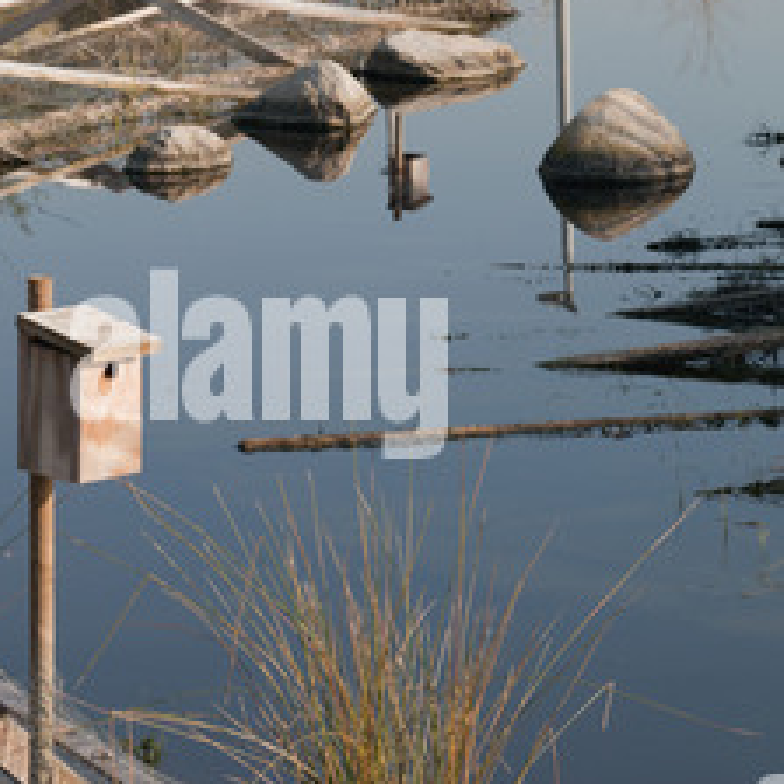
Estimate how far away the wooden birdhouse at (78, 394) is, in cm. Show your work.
Opposite edges: (86, 304), (86, 485)
Actual size ~ 33.1 cm
Apparent size = 485 - 304 = 181 px
Focal length ~ 2690 px
Distance = focal length * actual size / apparent size = 2690 * 33.1 / 181 = 491.9 cm
